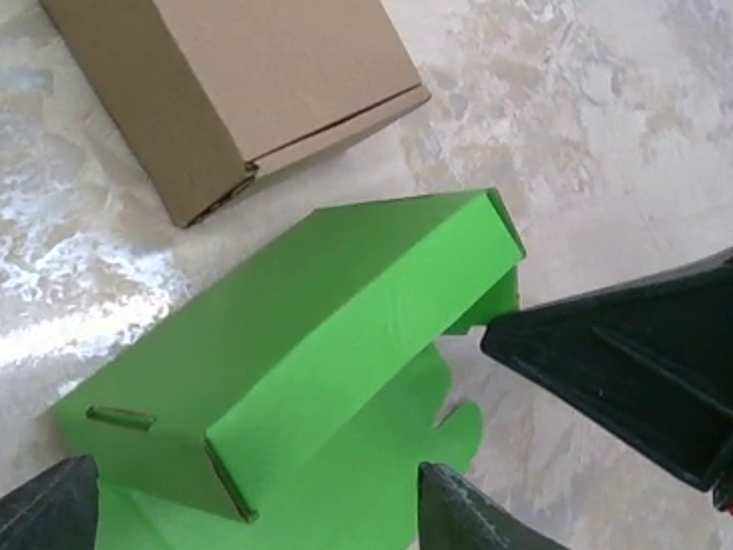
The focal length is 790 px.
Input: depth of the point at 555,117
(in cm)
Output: 43.3 cm
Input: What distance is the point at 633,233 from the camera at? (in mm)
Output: 450 mm
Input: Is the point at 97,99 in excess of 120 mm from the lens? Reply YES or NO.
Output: YES
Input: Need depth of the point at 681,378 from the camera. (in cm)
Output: 23.4 cm
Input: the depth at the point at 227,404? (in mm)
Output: 174 mm
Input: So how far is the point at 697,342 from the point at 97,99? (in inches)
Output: 8.2 in
